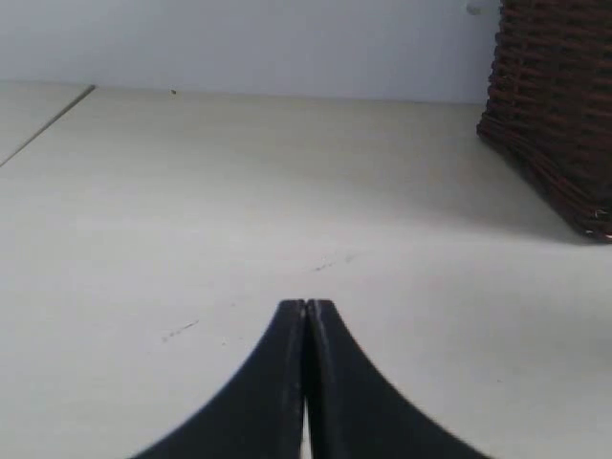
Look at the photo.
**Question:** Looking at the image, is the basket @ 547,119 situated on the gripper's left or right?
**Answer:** Right!

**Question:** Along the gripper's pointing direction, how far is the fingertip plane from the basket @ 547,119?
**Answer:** Around 0.349 meters to go.

